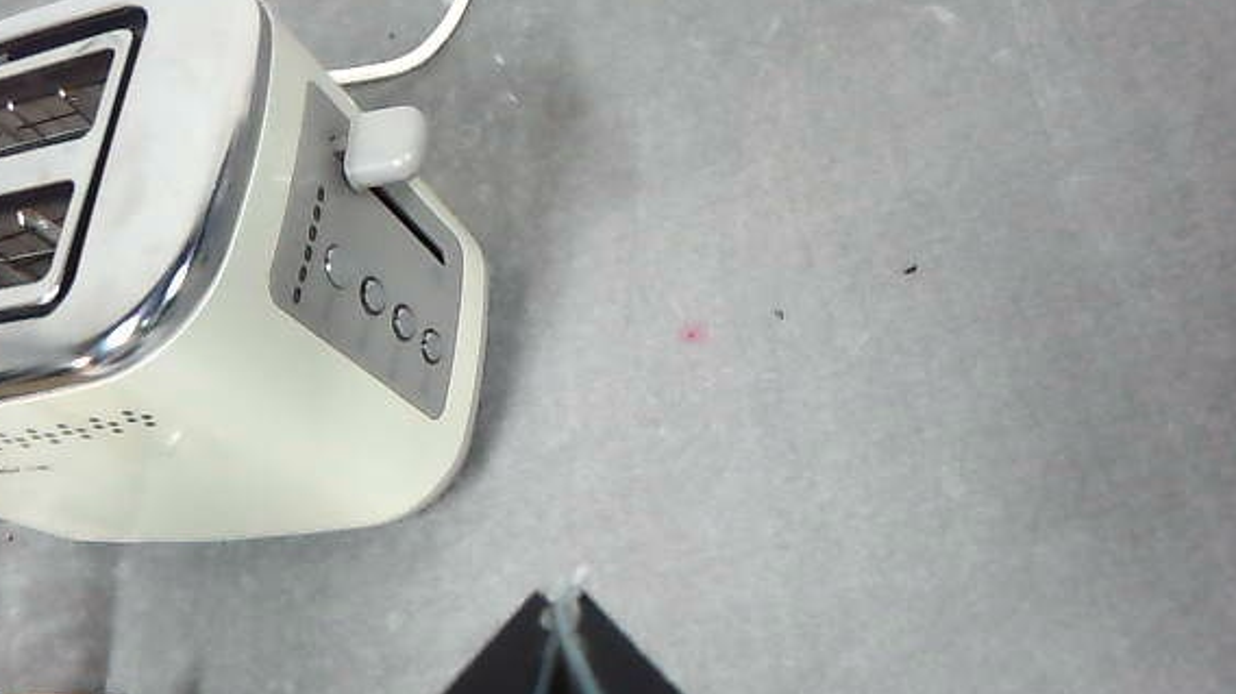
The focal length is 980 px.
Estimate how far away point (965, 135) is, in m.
0.399
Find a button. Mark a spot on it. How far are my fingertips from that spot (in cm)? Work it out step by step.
Where the fingertips would meet: pixel (575, 610), depth ≈ 13.4 cm
Button: pixel (388, 144), depth ≈ 32.6 cm
Forward = object depth - fingertip depth = 32.6 - 13.4 = 19.2 cm
Right of the fingertips ≈ -6.2 cm
Down from the fingertips ≈ -11.8 cm
Distance = sqrt(forward^2 + right^2 + down^2) = sqrt(19.2^2 + (-6.2)^2 + (-11.8)^2) = 23.4 cm
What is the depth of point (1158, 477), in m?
0.327
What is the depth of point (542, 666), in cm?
10.7
